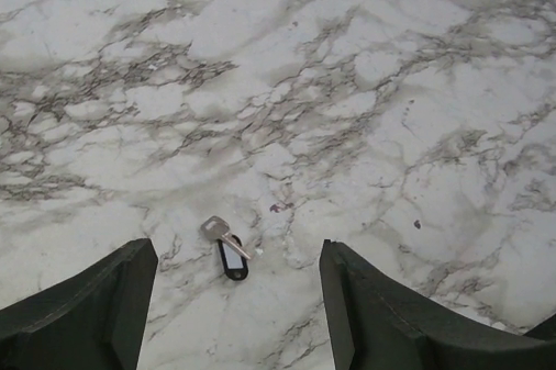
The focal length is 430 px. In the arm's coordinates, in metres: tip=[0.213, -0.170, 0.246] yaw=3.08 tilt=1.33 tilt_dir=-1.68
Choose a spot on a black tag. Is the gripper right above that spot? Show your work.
Black tag: at (231, 253)
Going straight down, the gripper lands at: (189, 338)
Error right in the picture ≈ 0.032 m
Error up in the picture ≈ 0.073 m
Picture right, in the arm's axes = (cos(yaw), sin(yaw)) = (cos(3.08), sin(3.08)) = (-0.998, 0.062)
Picture up, in the arm's axes = (-sin(yaw), cos(yaw)) = (-0.062, -0.998)
Move = error right × picture right + error up × picture up = 0.032 × (-0.998, 0.062) + 0.073 × (-0.062, -0.998) = (-0.036, -0.071) m
Goal = tip + move = (0.213, -0.170) + (-0.036, -0.071) = (0.177, -0.241) m
Length of the move = √((-0.036)² + (-0.071)²) = 0.080 m
Lined up (within 0.02 m)? 0.080 ≥ 0.02, so no
